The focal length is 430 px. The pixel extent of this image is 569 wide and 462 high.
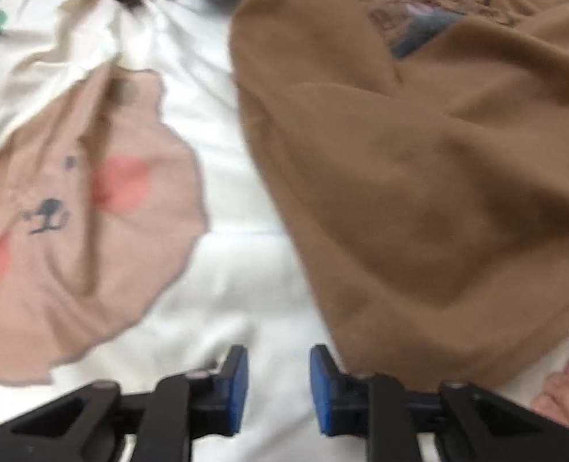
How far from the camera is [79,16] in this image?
26.2cm

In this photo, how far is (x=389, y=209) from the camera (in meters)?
0.189

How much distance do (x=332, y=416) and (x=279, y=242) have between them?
0.112m

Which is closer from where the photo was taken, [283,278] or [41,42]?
[283,278]

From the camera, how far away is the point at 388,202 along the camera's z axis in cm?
19.0

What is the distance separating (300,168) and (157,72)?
12.1cm

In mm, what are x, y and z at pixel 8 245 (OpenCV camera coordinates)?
(-136, 6, 179)

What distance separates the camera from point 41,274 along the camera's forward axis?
0.167m

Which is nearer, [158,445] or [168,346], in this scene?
[158,445]

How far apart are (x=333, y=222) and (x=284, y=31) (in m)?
0.137

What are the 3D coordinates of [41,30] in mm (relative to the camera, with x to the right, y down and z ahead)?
(-169, -142, 238)

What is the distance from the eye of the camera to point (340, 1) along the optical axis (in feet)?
0.799

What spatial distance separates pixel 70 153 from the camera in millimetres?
195

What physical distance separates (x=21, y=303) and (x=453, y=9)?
0.373 m

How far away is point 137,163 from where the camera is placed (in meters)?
0.211

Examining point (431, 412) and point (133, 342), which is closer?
point (431, 412)

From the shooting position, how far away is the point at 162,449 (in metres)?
0.065

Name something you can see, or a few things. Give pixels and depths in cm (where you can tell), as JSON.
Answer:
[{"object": "brown printed cotton T-shirt", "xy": [454, 149]}, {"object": "cream bear-print bedsheet", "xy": [224, 149], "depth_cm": 22.2}]
